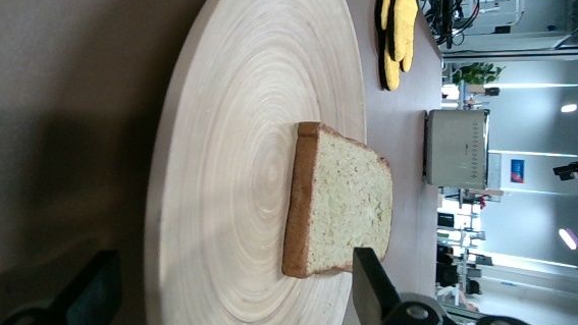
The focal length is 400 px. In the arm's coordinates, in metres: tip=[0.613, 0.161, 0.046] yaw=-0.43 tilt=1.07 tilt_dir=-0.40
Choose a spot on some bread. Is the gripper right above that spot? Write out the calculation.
Bread: pixel (343, 188)
Where the gripper would land: (190, 245)
Gap right in the image ≈ 0.178 m
Gap up in the image ≈ -0.016 m (measured in the arm's xy plane; from this camera angle, the point appears above the landing spot)
Image right, in the arm's axes = (cos(yaw), sin(yaw)) = (cos(-0.43), sin(-0.43)) = (0.909, -0.417)
Image up, in the arm's axes = (-sin(yaw), cos(yaw)) = (0.417, 0.909)
Move = gap right × image right + gap up × image up = 0.178 × (0.909, -0.417) + (-0.016) × (0.417, 0.909) = (0.155, -0.089) m
New position = tip + move = (0.613, 0.161) + (0.155, -0.089) = (0.768, 0.072) m
Distance to move = √(0.155² + (-0.089)²) = 0.179 m
Lined up (within 0.02 m)? 0.179 ≥ 0.02, so no
